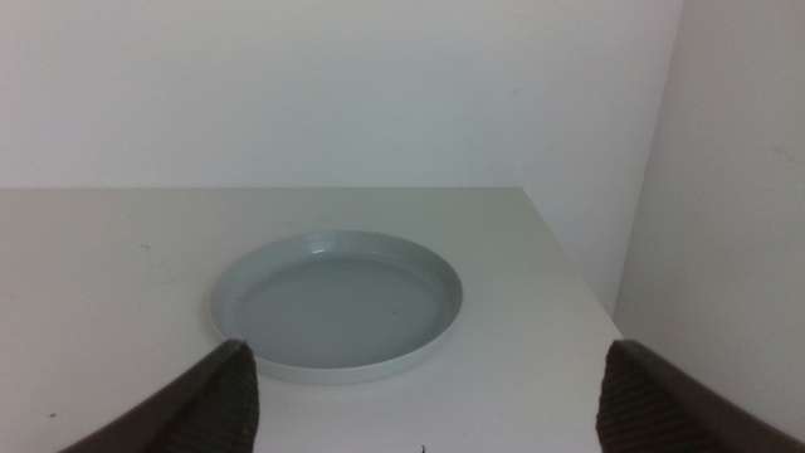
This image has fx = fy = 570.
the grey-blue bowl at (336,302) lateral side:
left
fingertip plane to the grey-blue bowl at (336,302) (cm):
29.0
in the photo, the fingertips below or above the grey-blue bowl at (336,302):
below
